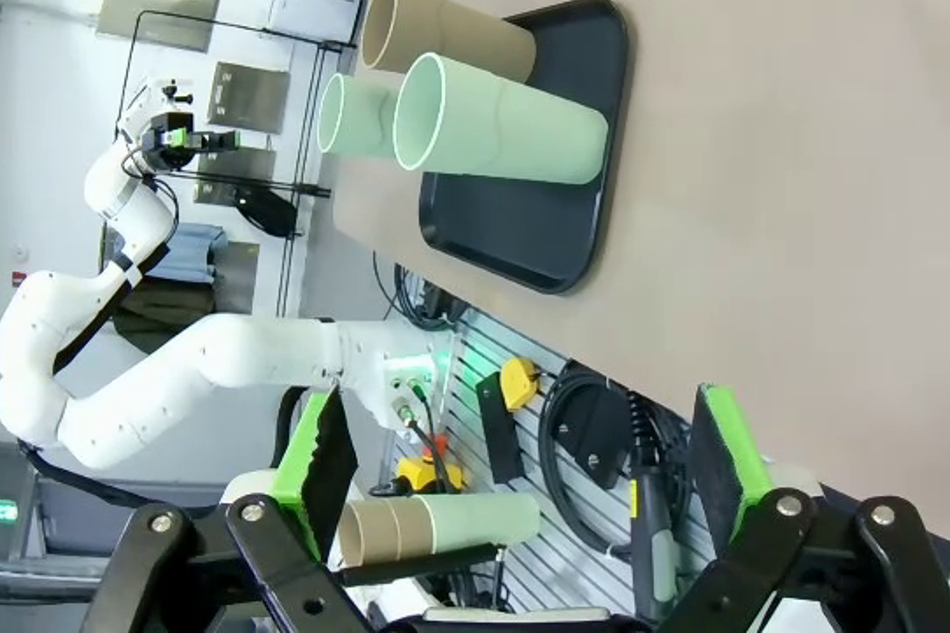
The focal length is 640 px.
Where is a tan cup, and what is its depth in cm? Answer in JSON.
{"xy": [409, 20], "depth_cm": 53.2}
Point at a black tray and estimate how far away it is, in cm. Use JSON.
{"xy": [530, 230], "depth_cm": 59.7}
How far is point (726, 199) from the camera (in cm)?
41.1
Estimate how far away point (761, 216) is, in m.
0.38
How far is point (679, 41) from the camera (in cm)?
45.9
